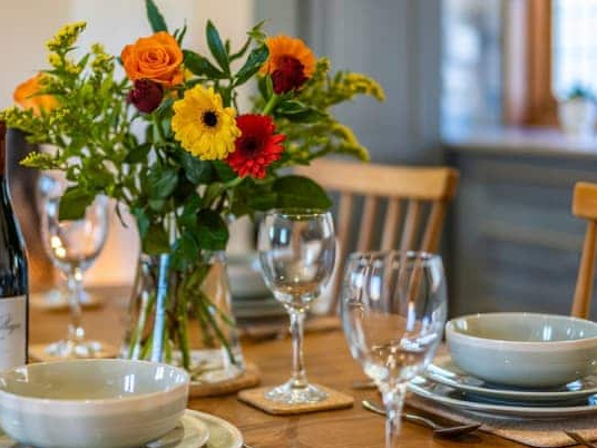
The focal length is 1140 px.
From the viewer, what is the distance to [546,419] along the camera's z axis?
1142 mm

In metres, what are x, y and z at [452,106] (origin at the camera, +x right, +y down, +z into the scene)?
(0.56, -0.42, 4.11)

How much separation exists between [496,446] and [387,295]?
0.26 m

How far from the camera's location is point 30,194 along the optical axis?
3.61 metres

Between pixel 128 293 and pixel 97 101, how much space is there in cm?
78

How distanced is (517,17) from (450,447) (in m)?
3.29

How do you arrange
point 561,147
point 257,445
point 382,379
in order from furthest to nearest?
point 561,147, point 257,445, point 382,379

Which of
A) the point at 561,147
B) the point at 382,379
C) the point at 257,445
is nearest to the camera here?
the point at 382,379

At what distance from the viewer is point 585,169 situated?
3312 millimetres

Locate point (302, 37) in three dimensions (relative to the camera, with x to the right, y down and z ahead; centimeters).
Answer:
(1, -58, 354)

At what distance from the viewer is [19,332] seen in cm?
118

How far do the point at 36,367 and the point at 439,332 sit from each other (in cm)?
37

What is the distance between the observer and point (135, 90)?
1209 millimetres

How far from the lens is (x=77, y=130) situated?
1.24m

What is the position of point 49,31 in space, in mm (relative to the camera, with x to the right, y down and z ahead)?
(-892, -689, 4060)

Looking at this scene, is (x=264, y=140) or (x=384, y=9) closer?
(x=264, y=140)

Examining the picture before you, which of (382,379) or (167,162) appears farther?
(167,162)

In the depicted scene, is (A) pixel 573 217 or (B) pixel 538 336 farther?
(A) pixel 573 217

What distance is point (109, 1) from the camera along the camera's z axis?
378 cm

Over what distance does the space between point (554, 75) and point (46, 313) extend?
2771 millimetres

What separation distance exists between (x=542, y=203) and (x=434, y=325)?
267cm

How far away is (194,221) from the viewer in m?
1.28

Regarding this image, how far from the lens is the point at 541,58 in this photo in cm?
415
